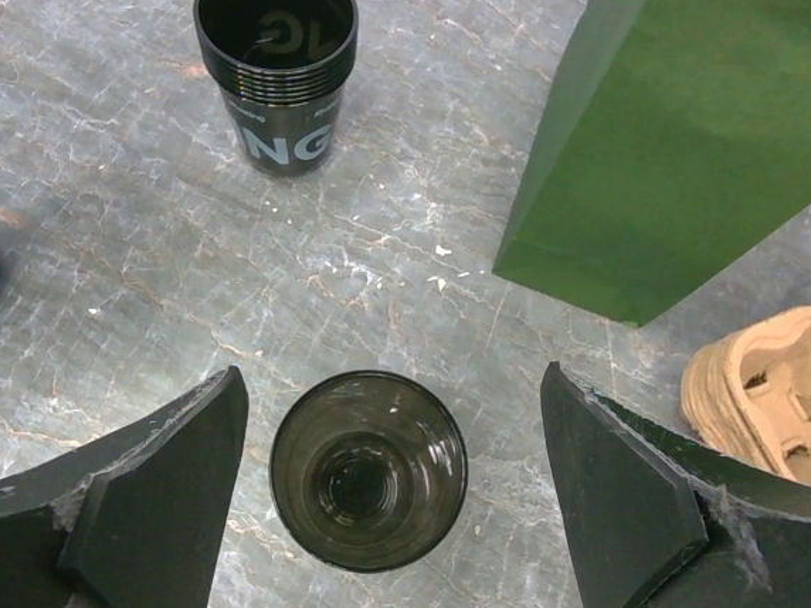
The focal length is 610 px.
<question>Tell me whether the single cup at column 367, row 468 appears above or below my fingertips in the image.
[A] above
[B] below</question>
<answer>B</answer>
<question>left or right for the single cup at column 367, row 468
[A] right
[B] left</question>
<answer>B</answer>
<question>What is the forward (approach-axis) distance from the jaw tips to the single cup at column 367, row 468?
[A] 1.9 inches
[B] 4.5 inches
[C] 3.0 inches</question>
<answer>C</answer>
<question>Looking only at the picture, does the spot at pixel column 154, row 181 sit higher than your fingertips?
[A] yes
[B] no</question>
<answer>A</answer>
